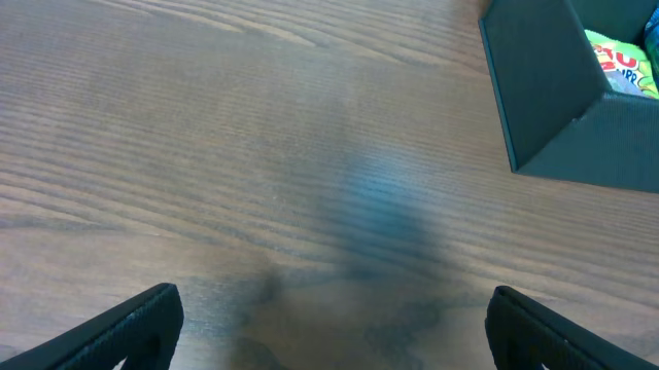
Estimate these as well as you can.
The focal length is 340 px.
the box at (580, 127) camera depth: 19.6 cm.
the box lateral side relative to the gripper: Right.
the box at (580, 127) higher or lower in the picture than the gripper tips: Higher.
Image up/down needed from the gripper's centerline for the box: Up.
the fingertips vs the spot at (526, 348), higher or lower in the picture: Higher.
